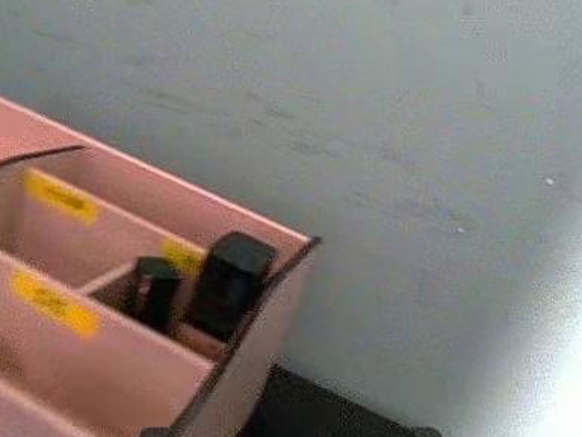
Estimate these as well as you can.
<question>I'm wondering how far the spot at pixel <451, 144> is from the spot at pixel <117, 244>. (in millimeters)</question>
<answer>227</answer>
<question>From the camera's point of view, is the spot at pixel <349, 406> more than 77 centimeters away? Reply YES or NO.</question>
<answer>NO</answer>
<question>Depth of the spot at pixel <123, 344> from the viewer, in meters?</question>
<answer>0.27</answer>
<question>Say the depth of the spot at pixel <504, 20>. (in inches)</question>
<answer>15</answer>
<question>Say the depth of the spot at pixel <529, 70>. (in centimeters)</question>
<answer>38</answer>
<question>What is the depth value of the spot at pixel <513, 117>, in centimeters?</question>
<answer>39</answer>
